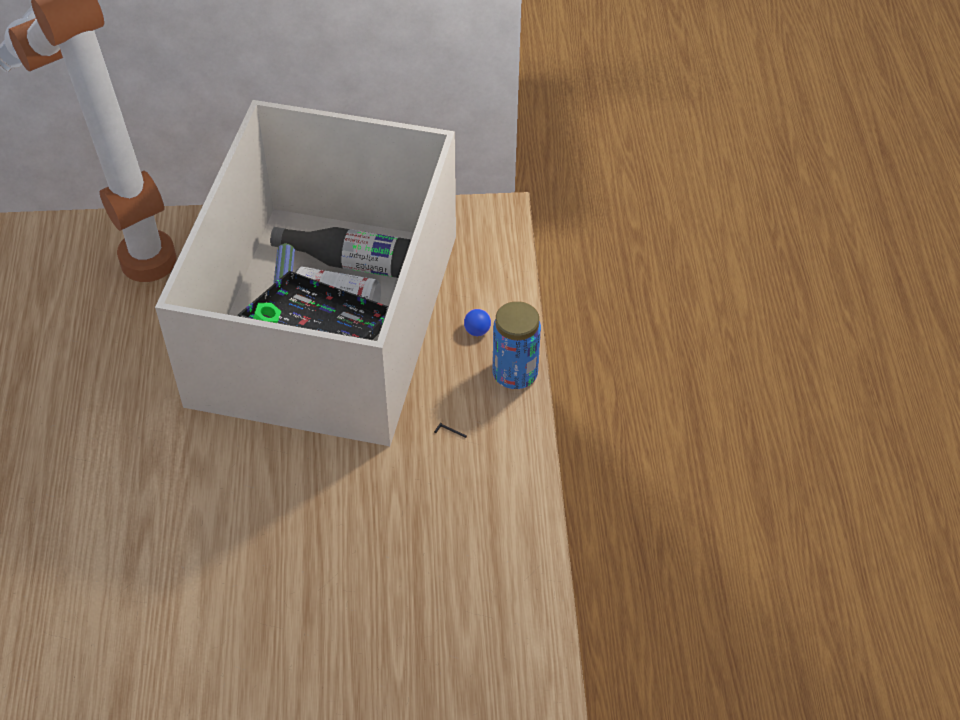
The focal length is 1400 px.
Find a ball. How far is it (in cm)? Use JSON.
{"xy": [477, 322], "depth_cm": 201.6}
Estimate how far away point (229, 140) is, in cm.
255.6
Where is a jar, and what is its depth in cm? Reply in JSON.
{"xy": [516, 345], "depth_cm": 190.2}
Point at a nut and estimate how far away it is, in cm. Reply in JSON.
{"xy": [268, 311], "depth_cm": 188.9}
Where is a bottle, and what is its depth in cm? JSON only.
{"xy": [348, 248], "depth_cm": 207.4}
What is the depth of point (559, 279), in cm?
327.6
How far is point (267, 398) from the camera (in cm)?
190.1
